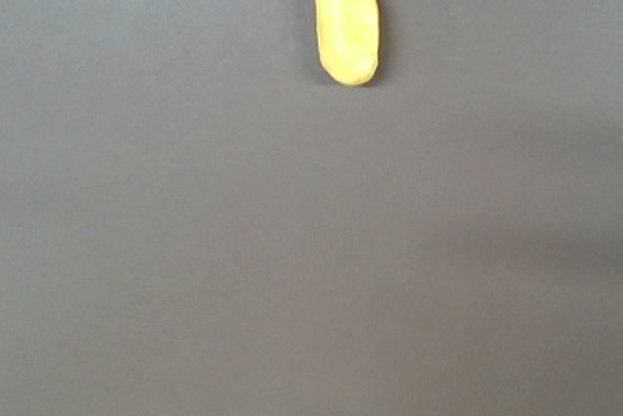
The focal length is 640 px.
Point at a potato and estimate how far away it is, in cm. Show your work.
Location: (348, 27)
Endpoints: (315, 28), (381, 28)
Size in pixels = 381 - 315 = 66 px
Real size ≈ 5.5 cm
Distance from the camera = focal length × real size / size in pixels = 640 × 5.5 / 66 = 53.3 cm
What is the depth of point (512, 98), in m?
0.585
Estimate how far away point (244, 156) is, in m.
0.615
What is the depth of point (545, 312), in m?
0.640
